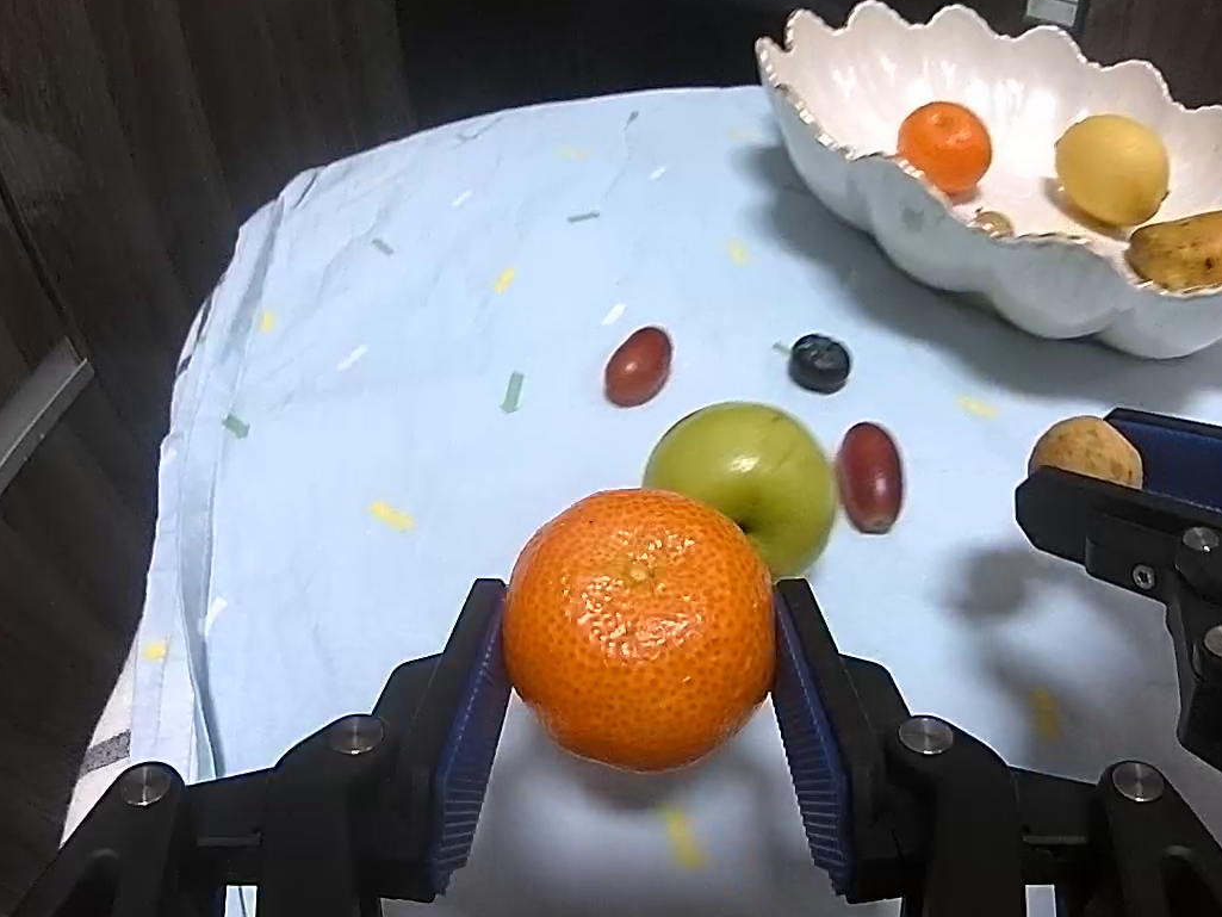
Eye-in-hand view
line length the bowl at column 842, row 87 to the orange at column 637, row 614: 33.0 centimeters
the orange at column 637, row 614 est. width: 3.9 centimeters
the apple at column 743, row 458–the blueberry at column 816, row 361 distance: 8.5 centimeters
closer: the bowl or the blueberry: the blueberry
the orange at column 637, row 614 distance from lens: 9.8 centimeters
